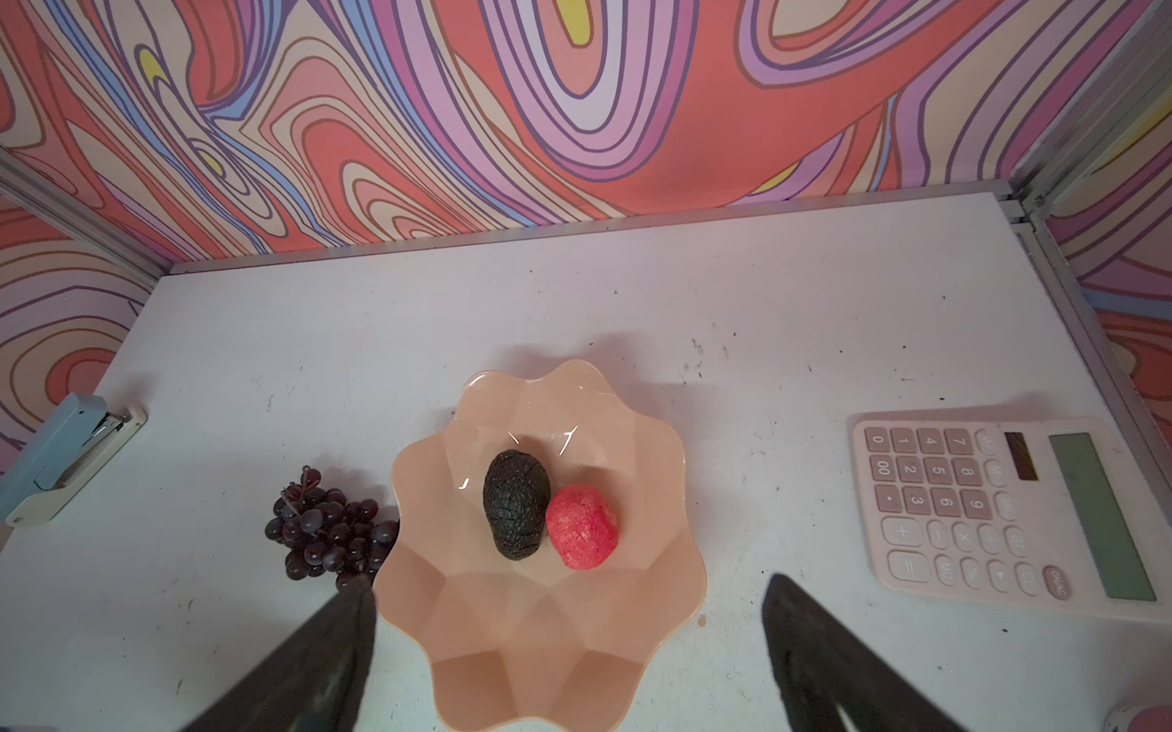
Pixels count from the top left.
Can you estimate how wide the small red fruit at (580,516) actually is in cm?
Looks like 5.0 cm.
Find the depth of the small red fruit at (580,516). Give it in cm.
The small red fruit at (580,516) sits about 31.5 cm away.
How far from the camera would you say the pink calculator at (1011,512) is in cm?
30.0 cm.
